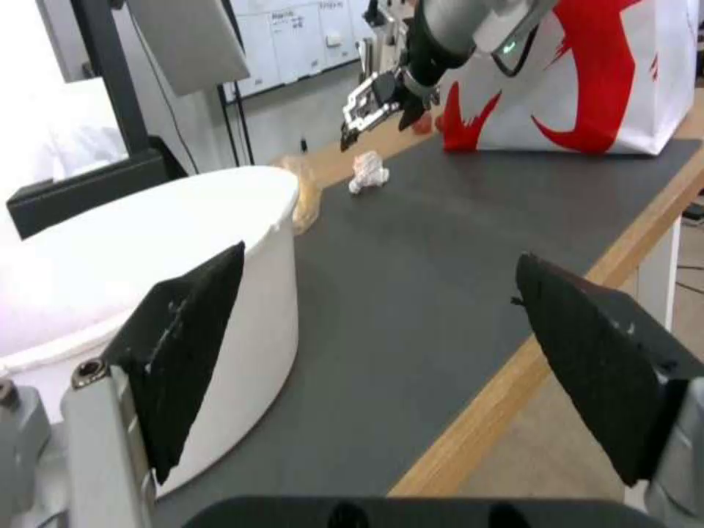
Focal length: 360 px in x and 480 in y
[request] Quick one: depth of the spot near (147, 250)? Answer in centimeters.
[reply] 32.6 cm.
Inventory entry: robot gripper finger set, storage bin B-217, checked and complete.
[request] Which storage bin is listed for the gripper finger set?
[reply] Bin B-217
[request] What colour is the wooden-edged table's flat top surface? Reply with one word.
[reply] Gray
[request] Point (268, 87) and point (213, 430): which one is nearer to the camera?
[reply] Point (213, 430).
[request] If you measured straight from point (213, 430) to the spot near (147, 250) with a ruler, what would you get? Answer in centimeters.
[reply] 19.0 cm.
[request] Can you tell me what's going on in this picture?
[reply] An open gripper with black fingers looks over a dark tabletop with a wooden edge, with a large white round container on the left, a crumpled whitish item, a bag with a bold printed design and another robot arm further back.
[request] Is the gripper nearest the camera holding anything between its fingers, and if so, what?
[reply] Nothing, it's open and empty
